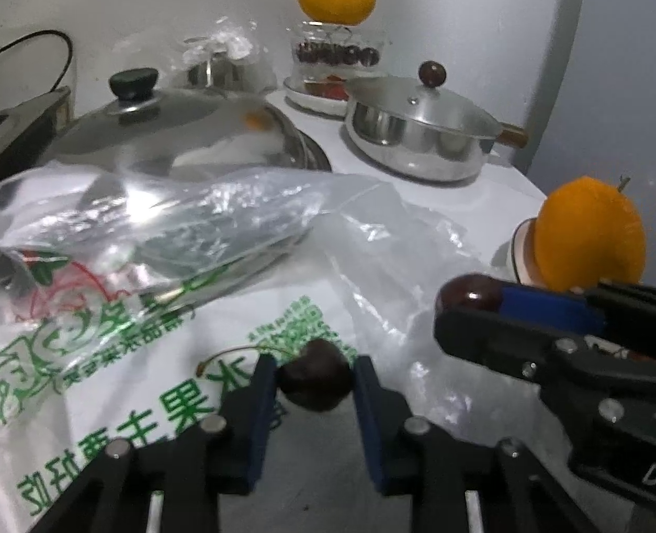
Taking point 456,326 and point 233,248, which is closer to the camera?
point 456,326

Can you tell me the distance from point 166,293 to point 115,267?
3.0cm

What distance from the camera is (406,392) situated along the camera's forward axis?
5.56 inches

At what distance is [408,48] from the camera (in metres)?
0.480

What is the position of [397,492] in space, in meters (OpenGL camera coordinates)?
(0.018, -0.056, -0.064)

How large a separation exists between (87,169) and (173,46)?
396 mm

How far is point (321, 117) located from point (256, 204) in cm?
30.9

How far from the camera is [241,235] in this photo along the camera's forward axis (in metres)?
0.135

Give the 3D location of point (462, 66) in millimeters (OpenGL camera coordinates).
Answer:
(279, 415, -526)

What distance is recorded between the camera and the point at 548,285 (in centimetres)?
18.6

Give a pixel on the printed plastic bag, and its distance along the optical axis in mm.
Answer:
(147,344), 146 mm

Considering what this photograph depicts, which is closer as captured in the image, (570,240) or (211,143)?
(570,240)

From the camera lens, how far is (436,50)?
492mm

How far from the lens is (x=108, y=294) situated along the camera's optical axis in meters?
0.128

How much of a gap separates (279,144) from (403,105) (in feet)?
0.375

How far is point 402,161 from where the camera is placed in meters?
0.275

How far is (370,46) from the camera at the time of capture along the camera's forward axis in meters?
0.338

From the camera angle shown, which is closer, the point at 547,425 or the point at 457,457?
the point at 457,457

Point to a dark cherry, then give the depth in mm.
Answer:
(313, 381), 107 mm
